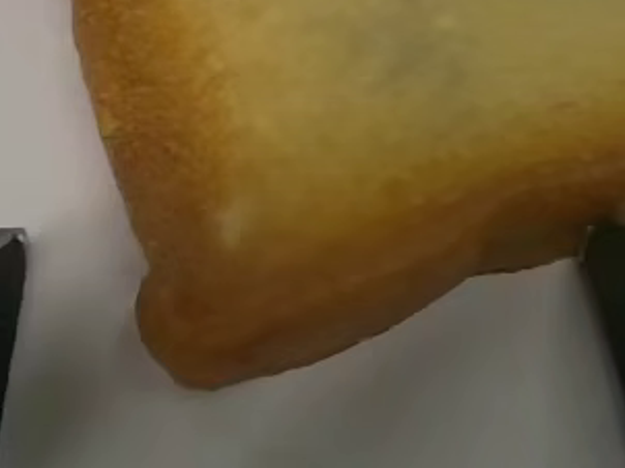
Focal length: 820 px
Q: Depth of the slice at (x=468, y=11) from the viewer? Give it in cm. Reply in plain English.
A: The camera sees the slice at (x=468, y=11) at a depth of 9.3 centimetres.
Q: depth from camera for pixel (x=185, y=127)
Give it in cm. Reply in plain English.
A: In camera coordinates, pixel (x=185, y=127) has a depth of 8.7 centimetres.
Q: Give me the range from the camera to pixel (x=456, y=237). Give it in cm. Reply in plain English.
A: The camera's distance to pixel (x=456, y=237) comes out to 8.7 centimetres.
